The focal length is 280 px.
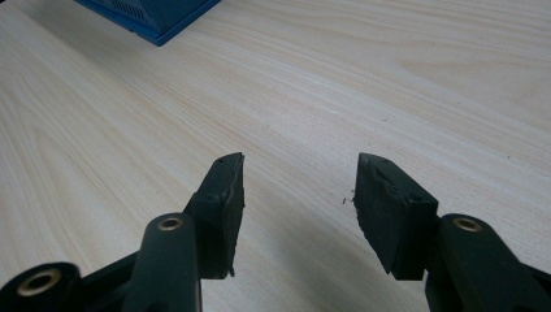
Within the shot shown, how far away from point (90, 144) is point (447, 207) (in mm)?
206

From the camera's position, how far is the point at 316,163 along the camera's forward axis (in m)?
0.14

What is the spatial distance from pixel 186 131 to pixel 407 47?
146mm

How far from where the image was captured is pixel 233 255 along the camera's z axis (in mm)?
77

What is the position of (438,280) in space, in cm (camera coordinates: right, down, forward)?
(3.7, 2.9, 6.4)

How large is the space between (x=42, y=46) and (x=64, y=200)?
203 mm

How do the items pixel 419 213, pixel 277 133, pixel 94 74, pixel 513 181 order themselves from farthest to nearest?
pixel 94 74 → pixel 277 133 → pixel 513 181 → pixel 419 213

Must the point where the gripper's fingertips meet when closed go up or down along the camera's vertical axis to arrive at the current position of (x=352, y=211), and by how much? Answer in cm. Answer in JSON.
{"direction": "down", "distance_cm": 1.8}

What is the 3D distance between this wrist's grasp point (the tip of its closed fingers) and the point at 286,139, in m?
0.04

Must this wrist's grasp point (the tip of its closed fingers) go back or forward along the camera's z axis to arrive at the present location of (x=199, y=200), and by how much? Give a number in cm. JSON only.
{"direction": "back", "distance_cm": 4.4}

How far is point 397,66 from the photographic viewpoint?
0.17m

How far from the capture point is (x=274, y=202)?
0.14 meters

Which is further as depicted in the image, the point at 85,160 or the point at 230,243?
the point at 85,160

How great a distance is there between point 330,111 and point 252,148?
49 mm

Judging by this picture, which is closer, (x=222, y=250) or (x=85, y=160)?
(x=222, y=250)

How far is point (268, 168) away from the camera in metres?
0.15

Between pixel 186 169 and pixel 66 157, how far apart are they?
8.9cm

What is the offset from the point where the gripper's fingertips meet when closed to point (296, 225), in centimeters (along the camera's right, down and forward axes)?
(0.1, 2.5, 1.5)

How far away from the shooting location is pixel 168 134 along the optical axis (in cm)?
17.5

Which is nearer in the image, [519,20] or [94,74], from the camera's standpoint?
[519,20]

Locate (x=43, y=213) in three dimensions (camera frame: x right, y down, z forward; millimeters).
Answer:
(-132, 33, 160)

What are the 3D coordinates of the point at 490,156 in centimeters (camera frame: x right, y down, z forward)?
(9.7, 0.0, 12.7)

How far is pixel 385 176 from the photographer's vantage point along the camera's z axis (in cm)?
7.8

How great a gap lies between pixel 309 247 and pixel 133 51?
0.22 meters

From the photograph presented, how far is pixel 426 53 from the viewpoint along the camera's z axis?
0.17 m

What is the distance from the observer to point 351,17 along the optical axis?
202 mm

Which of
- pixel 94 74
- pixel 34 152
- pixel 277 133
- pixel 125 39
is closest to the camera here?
pixel 277 133
